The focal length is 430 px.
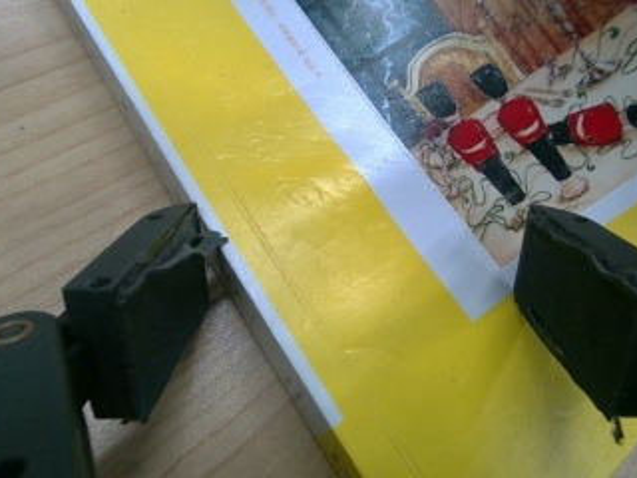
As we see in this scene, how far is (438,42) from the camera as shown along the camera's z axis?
135 mm

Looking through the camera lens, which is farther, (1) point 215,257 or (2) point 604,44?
(2) point 604,44

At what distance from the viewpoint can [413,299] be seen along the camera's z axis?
9.7 cm

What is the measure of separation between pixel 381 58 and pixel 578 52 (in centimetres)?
6.7

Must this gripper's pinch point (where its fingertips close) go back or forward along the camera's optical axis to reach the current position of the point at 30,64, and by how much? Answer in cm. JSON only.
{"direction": "forward", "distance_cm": 2.0}

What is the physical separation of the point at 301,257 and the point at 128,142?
0.063 metres

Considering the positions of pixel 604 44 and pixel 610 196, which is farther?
pixel 604 44

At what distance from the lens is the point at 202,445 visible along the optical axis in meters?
0.090

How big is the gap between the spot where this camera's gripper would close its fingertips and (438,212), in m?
0.023

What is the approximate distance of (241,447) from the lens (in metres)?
0.091

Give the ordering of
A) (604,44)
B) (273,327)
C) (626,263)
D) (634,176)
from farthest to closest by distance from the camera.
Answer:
(604,44)
(634,176)
(273,327)
(626,263)

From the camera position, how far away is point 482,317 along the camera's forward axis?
0.090 m

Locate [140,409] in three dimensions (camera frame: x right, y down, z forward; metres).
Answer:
(-0.027, 0.026, 0.066)

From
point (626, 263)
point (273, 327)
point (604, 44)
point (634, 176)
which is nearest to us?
point (626, 263)

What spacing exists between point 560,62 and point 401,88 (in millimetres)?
56

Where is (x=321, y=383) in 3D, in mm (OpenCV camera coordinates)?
(1, 29, 87)

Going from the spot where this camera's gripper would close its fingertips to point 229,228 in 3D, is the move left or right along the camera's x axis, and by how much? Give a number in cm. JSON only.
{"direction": "left", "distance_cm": 2.8}

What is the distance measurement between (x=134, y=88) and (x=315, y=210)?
5.7 cm

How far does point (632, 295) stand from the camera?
6.2 cm

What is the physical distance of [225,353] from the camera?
0.327 feet

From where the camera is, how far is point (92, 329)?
6.3cm

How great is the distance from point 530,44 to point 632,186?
59mm

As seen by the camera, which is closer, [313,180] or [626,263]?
[626,263]

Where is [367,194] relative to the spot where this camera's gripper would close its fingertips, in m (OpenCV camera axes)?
(0.004, -0.007, 0.002)

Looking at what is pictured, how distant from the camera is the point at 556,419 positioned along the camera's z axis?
3.27 inches

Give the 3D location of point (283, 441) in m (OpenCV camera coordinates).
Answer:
(-0.007, 0.044, 0.093)
